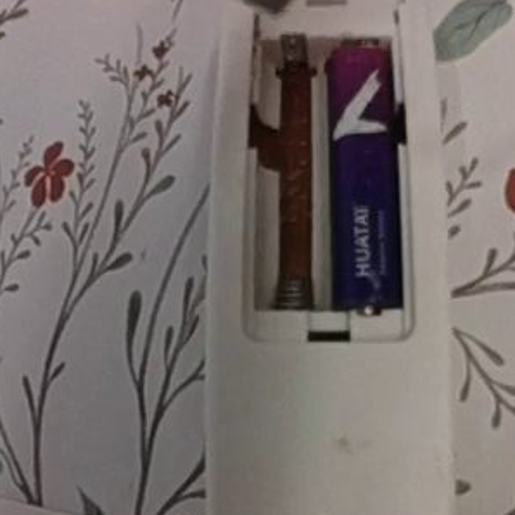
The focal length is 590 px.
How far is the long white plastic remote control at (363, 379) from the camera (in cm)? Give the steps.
Actual span ≈ 3.5 cm
Edges: (206, 379), (450, 379)
Span in pixels = 450 − 206 = 244 px
Depth = focal length × actual span / span in pixels = 590 × 3.5 / 244 = 8.5 cm
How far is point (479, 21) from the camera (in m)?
0.104
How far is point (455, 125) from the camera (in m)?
0.104
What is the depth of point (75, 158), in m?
0.118
